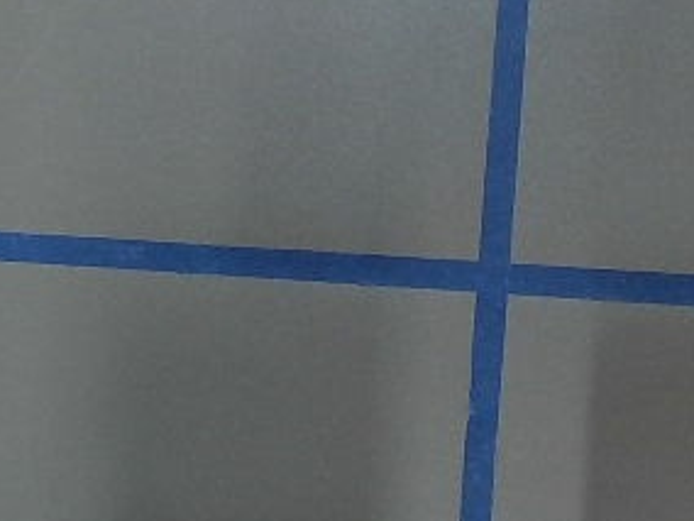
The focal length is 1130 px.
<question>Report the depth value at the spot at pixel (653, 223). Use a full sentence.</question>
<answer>In camera coordinates, the spot at pixel (653, 223) has a depth of 36.1 centimeters.</answer>
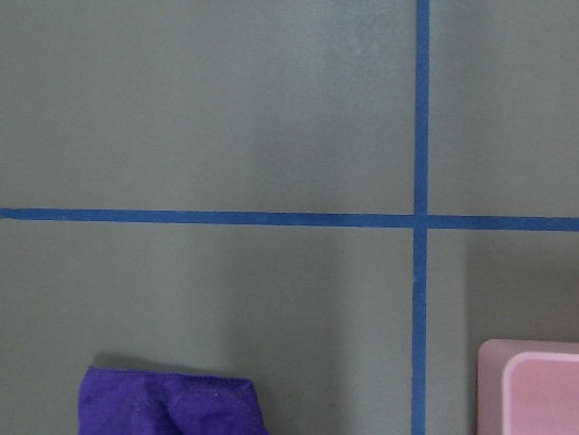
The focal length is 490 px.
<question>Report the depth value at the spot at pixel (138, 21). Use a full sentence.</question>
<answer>In camera coordinates, the spot at pixel (138, 21) has a depth of 41.8 centimeters.</answer>
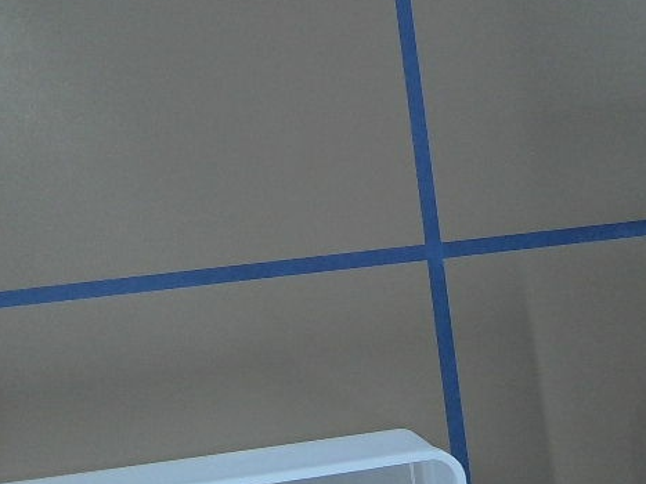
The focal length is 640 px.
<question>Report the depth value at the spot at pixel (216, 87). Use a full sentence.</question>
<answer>In camera coordinates, the spot at pixel (216, 87) has a depth of 41.1 centimeters.</answer>
